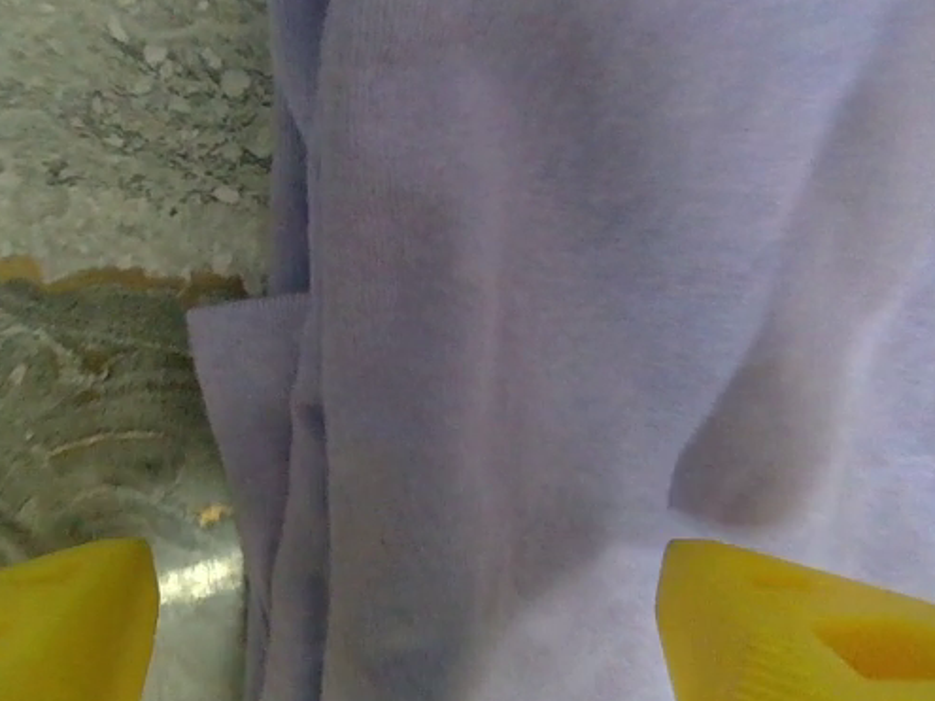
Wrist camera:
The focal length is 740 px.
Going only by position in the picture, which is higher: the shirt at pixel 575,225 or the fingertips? The shirt at pixel 575,225.
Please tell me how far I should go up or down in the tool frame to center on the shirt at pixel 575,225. 1.6 inches up.
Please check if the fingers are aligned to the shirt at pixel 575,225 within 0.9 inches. No.
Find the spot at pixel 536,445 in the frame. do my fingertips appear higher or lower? Lower.
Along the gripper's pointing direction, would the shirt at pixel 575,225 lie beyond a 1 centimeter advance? Yes.
